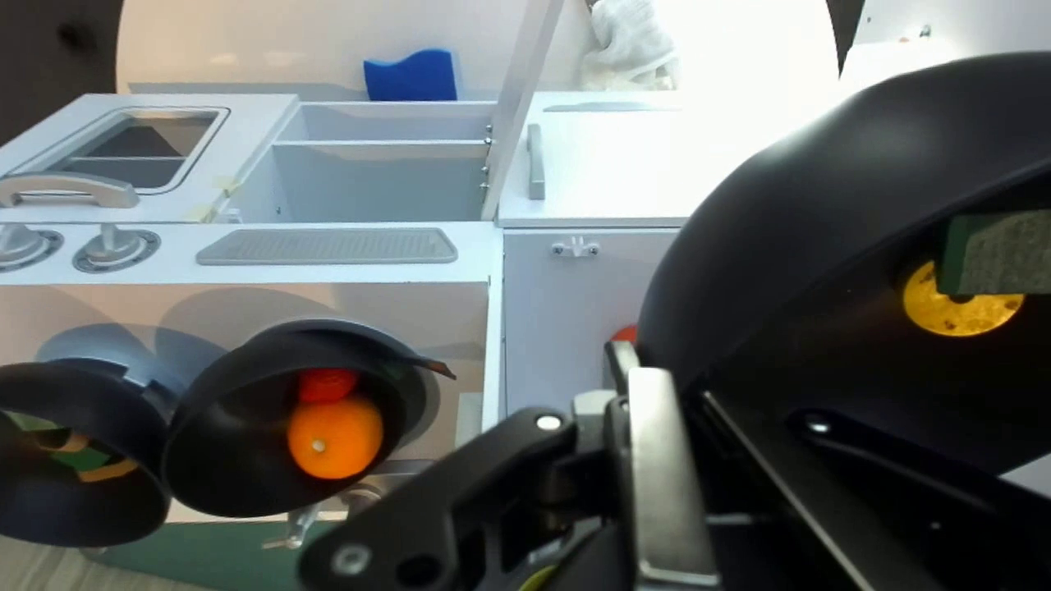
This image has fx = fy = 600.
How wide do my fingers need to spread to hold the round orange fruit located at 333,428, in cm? About 7.2 centimeters.
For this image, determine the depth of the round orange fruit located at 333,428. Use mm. About 465 millimeters.
